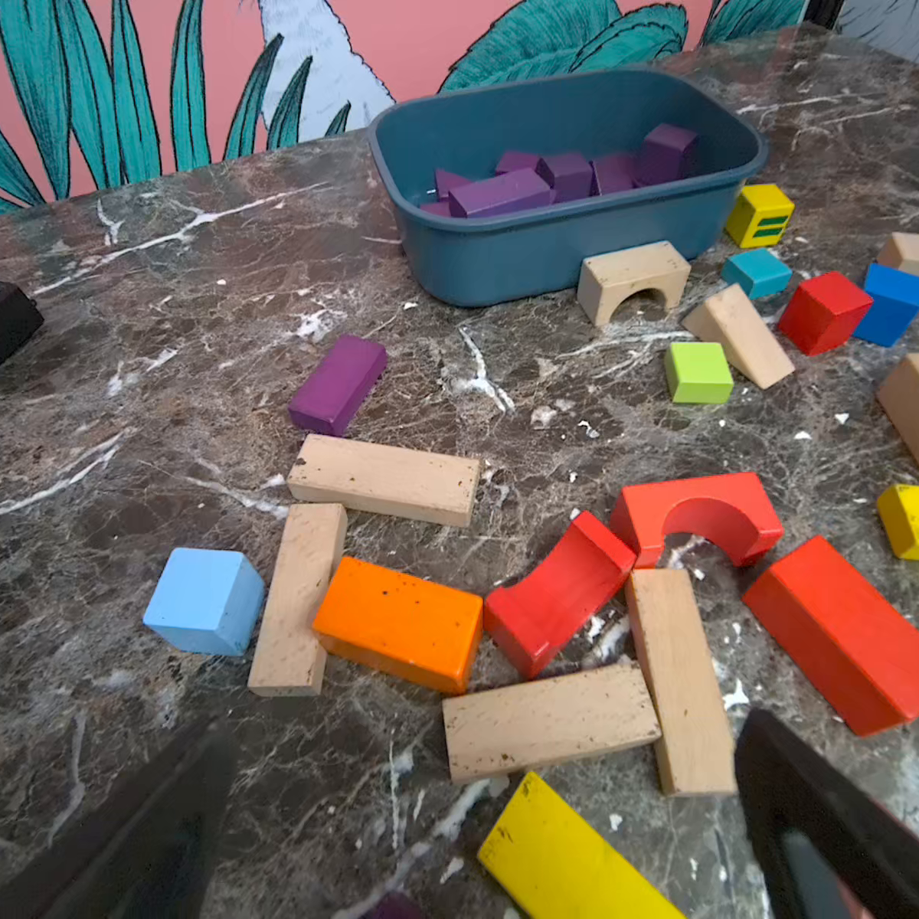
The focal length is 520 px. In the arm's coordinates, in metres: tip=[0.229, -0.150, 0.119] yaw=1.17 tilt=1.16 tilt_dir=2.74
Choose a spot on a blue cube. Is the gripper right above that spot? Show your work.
Blue cube: pixel (205, 604)
Going straight down, the gripper lands at: (482, 812)
Gap right in the image ≈ -0.104 m
Gap up in the image ≈ 0.058 m
Image right, in the arm's axes = (cos(yaw), sin(yaw)) = (cos(1.17), sin(1.17)) = (0.390, 0.921)
Image up, in the arm's axes = (-sin(yaw), cos(yaw)) = (-0.921, 0.390)
Move = gap right × image right + gap up × image up = -0.104 × (0.390, 0.921) + 0.058 × (-0.921, 0.390) = (-0.094, -0.073) m
Goal = tip + move = (0.229, -0.150) + (-0.094, -0.073) = (0.135, -0.223) m
Distance to move = √((-0.094)² + (-0.073)²) = 0.119 m
Lined up (within 0.02 m)? 0.119 ≥ 0.02, so no
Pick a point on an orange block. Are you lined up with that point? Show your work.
Orange block: pixel (399, 623)
Going straight down, the gripper lands at: (482, 812)
Gap right in the image ≈ -0.031 m
Gap up in the image ≈ 0.052 m
Image right, in the arm's axes = (cos(yaw), sin(yaw)) = (cos(1.17), sin(1.17)) = (0.390, 0.921)
Image up, in the arm's axes = (-sin(yaw), cos(yaw)) = (-0.921, 0.390)
Move = gap right × image right + gap up × image up = -0.031 × (0.390, 0.921) + 0.052 × (-0.921, 0.390) = (-0.060, -0.008) m
Goal = tip + move = (0.229, -0.150) + (-0.060, -0.008) = (0.169, -0.158) m
Distance to move = √((-0.060)² + (-0.008)²) = 0.061 m
Lined up (within 0.02 m)? 0.061 ≥ 0.02, so no
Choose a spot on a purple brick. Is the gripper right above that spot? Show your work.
Purple brick: pixel (328, 400)
Going straight down, the gripper lands at: (482, 812)
Gap right in the image ≈ -0.082 m
Gap up in the image ≈ 0.171 m
Image right, in the arm's axes = (cos(yaw), sin(yaw)) = (cos(1.17), sin(1.17)) = (0.390, 0.921)
Image up, in the arm's axes = (-sin(yaw), cos(yaw)) = (-0.921, 0.390)
Move = gap right × image right + gap up × image up = -0.082 × (0.390, 0.921) + 0.171 × (-0.921, 0.390) = (-0.189, -0.009) m
Goal = tip + move = (0.229, -0.150) + (-0.189, -0.009) = (0.040, -0.159) m
Distance to move = √((-0.189)² + (-0.009)²) = 0.189 m
Lined up (within 0.02 m)? 0.189 ≥ 0.02, so no
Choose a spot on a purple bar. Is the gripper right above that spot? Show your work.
Purple bar: pixel (511, 193)
Going straight down, the gripper lands at: (482, 812)
Gap right in the image ≈ 0.019 m
Gap up in the image ≈ 0.307 m
Image right, in the arm's axes = (cos(yaw), sin(yaw)) = (cos(1.17), sin(1.17)) = (0.390, 0.921)
Image up, in the arm's axes = (-sin(yaw), cos(yaw)) = (-0.921, 0.390)
Move = gap right × image right + gap up × image up = 0.019 × (0.390, 0.921) + 0.307 × (-0.921, 0.390) = (-0.275, 0.137) m
Goal = tip + move = (0.229, -0.150) + (-0.275, 0.137) = (-0.046, -0.013) m
Distance to move = √((-0.275)² + 0.137²) = 0.307 m
Lined up (within 0.02 m)? 0.307 ≥ 0.02, so no
